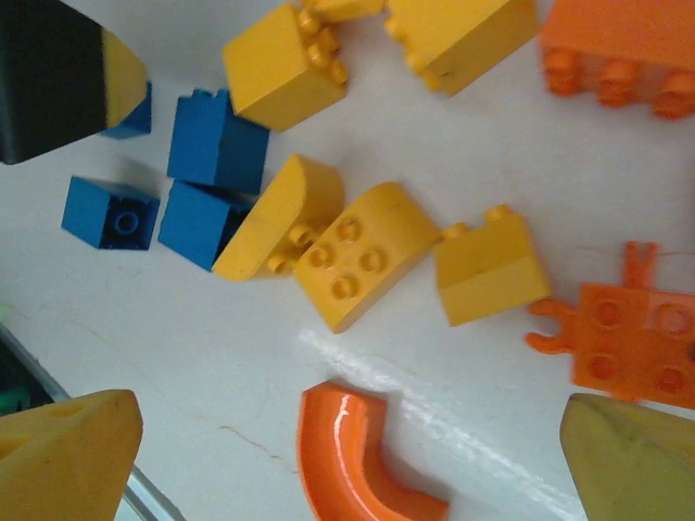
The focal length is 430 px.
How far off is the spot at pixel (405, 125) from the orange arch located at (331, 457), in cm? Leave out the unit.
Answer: 14.2
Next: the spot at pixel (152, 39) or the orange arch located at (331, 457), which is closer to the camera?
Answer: orange arch located at (331, 457)
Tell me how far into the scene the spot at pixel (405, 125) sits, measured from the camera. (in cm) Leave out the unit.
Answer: 17.6
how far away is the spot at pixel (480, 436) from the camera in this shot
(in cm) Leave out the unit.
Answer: 16.1
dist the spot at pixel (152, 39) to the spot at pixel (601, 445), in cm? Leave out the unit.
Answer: 29.3
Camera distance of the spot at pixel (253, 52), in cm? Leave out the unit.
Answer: 17.5
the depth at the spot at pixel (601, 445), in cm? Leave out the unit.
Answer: 8.1
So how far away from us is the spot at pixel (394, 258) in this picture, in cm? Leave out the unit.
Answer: 15.8
